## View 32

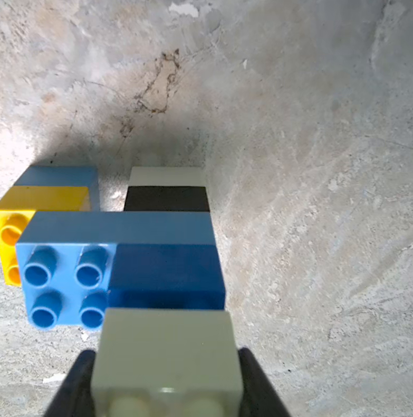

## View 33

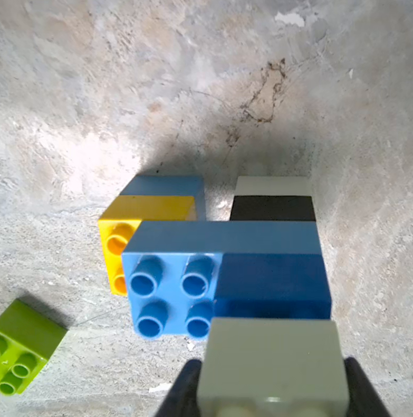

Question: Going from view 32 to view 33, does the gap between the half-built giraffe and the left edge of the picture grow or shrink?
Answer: grow

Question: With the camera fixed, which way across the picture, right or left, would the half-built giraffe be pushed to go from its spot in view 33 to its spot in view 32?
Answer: left

